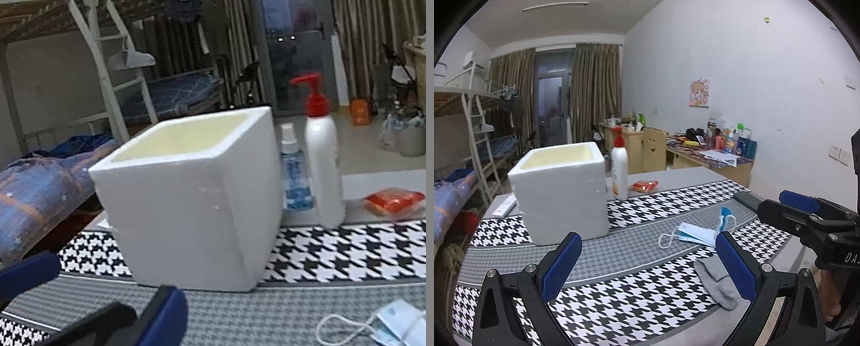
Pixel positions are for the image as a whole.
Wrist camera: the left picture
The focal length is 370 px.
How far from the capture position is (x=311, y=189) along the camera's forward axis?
535 millimetres

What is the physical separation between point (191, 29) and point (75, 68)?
1.41 m

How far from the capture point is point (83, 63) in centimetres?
326.9

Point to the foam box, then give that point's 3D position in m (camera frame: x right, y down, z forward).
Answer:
(196,202), at (-0.017, 0.028, 0.363)

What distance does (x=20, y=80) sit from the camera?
2.59 metres

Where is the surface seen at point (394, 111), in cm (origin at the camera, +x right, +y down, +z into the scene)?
(131.2, -46.8, 248.3)

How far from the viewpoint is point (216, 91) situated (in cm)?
377.3

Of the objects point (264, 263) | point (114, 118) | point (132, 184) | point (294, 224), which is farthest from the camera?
point (114, 118)

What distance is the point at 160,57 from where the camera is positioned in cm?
420.3

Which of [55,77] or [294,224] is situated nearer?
[294,224]

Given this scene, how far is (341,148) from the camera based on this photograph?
2.85m

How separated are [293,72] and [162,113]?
5.257 ft

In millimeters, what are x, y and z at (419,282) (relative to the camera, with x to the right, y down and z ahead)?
(204, 112, 321)

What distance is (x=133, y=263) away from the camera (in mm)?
444

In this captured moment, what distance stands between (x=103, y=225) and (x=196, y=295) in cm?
28.1

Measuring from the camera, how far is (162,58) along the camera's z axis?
165.23 inches

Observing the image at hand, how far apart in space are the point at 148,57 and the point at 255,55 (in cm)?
201.7

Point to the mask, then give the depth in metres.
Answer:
(415, 333), 0.251 metres

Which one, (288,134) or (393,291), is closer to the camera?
(393,291)
